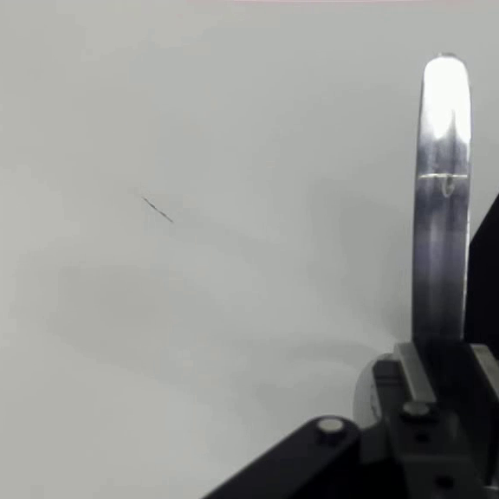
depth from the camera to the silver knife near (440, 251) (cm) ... 16.5
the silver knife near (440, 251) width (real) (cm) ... 1.5
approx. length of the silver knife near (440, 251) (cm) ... 7.7
